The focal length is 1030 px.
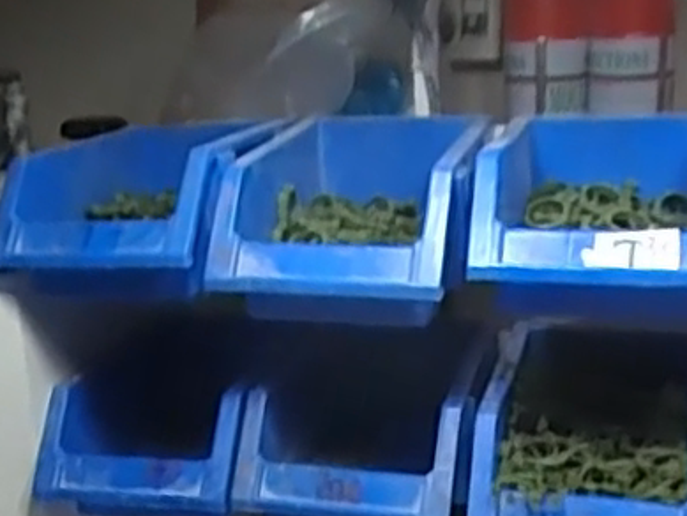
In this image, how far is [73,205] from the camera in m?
0.613

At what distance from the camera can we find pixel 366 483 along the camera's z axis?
542mm

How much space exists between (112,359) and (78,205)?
4.38 inches

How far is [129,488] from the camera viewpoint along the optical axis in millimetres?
576

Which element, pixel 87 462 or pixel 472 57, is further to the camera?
pixel 472 57

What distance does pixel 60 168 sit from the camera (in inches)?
23.93

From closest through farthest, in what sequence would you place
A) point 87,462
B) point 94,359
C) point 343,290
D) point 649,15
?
1. point 343,290
2. point 87,462
3. point 94,359
4. point 649,15

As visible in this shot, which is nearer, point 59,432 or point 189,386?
point 59,432

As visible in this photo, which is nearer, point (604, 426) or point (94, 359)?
point (604, 426)

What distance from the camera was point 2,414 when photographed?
23.23 inches

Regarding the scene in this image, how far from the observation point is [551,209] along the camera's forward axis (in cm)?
55.8

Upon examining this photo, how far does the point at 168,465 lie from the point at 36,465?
0.084 meters

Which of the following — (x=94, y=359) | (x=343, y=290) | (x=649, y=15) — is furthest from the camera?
(x=649, y=15)

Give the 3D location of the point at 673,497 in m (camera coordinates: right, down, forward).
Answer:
(0.161, 0.117, 0.495)

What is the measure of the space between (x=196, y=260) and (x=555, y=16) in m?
0.386

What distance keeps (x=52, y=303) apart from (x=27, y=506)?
0.121m

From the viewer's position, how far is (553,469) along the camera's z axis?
0.530 metres

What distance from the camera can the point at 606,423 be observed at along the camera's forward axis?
1.802 feet

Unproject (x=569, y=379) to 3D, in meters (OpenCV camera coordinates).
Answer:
(0.129, 0.069, 0.582)

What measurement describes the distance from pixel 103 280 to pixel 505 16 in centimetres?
39.0

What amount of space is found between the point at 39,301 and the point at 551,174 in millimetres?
315

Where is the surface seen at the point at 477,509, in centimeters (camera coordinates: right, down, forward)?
(6.8, 12.8, 51.6)

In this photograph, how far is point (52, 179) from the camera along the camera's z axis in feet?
1.970
